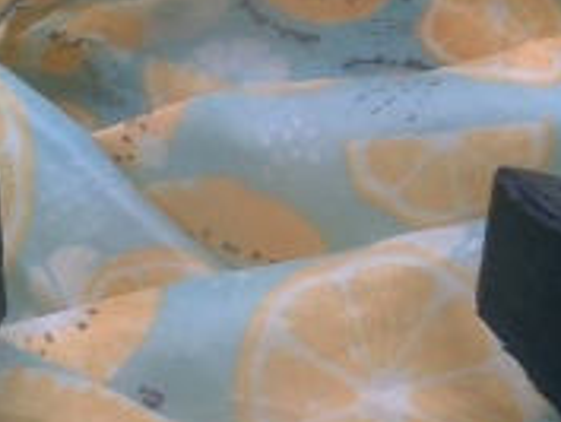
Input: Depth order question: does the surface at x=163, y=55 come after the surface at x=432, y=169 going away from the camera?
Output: yes
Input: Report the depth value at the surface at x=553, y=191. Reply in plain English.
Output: Roughly 9.5 cm from the viewpoint.
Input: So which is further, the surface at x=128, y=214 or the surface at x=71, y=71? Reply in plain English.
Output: The farther one is the surface at x=71, y=71.
